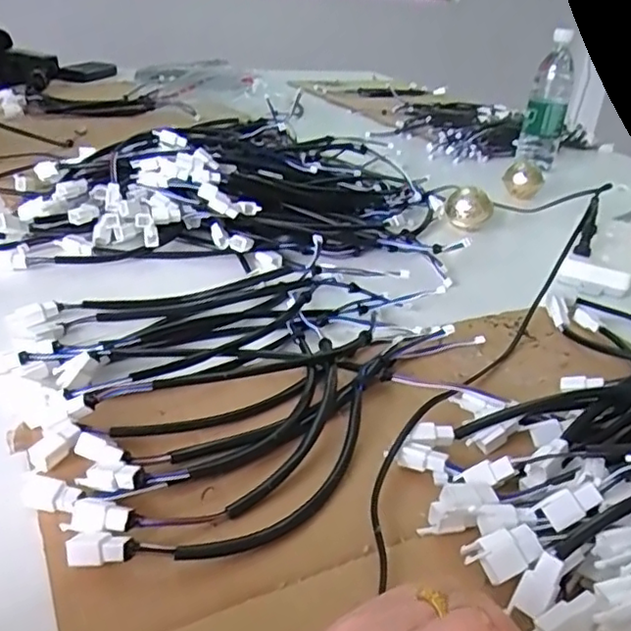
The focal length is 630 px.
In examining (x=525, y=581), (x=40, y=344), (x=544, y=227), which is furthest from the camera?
(x=544, y=227)

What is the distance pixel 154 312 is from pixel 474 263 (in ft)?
1.42

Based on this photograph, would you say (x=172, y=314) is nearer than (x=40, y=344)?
No

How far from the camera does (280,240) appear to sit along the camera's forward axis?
2.236 feet

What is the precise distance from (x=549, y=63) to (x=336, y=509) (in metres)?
0.95

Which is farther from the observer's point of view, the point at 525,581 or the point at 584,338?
the point at 584,338

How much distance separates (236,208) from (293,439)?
34.1 cm

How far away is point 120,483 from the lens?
0.36 meters

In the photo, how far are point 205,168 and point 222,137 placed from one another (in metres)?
0.10

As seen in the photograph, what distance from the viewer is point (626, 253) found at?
0.73 metres

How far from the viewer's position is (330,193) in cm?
80.1

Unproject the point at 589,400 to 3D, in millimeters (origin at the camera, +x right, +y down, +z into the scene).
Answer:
(185, 57, 423)

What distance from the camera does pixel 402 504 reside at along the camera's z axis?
0.38m

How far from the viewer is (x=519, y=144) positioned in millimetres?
1136

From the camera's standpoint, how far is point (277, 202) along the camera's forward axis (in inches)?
30.18

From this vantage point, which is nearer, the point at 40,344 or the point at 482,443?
the point at 482,443

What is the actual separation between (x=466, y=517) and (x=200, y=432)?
0.576 ft

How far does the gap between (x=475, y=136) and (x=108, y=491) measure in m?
1.07

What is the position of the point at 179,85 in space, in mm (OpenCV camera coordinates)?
(-310, -524, 1428)

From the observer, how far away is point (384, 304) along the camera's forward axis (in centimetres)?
59.9

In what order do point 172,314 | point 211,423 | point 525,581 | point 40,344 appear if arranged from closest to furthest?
point 525,581 < point 211,423 < point 40,344 < point 172,314

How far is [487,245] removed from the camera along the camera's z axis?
84.7 cm

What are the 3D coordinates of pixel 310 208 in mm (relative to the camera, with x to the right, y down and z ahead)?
(-7, -135, 790)
